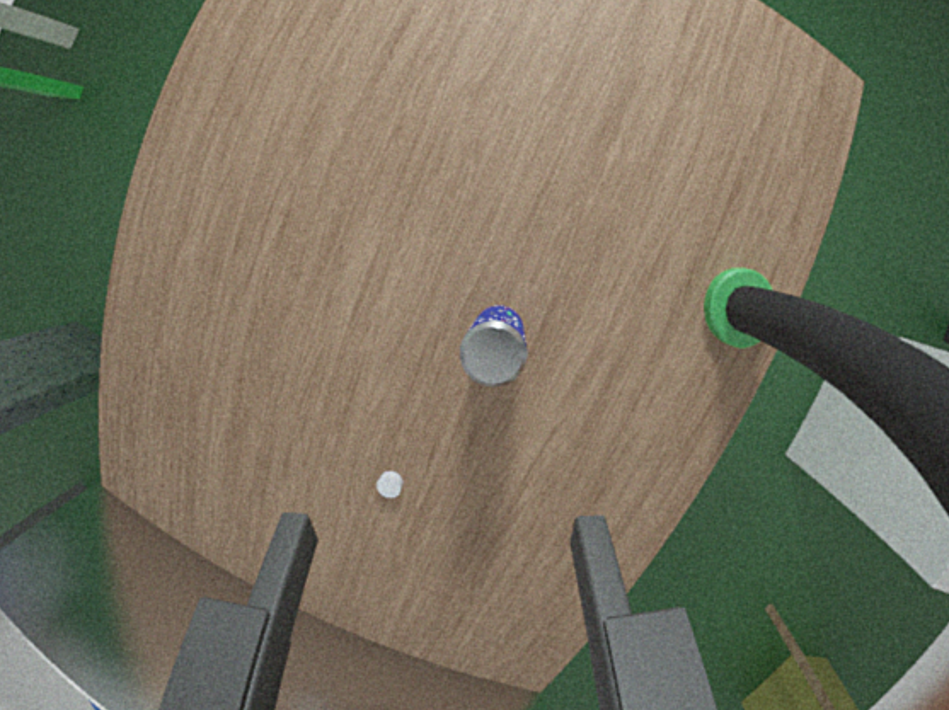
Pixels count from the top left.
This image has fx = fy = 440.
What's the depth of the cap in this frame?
about 51.0 cm
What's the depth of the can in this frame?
about 33.7 cm
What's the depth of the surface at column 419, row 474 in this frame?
about 52.0 cm
